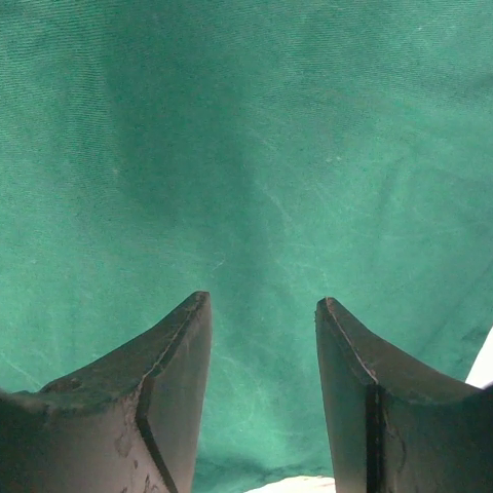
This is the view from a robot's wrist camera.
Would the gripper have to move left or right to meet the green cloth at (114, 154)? Left.
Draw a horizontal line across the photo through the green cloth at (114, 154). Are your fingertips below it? Yes.
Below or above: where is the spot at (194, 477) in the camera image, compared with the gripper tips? Below.
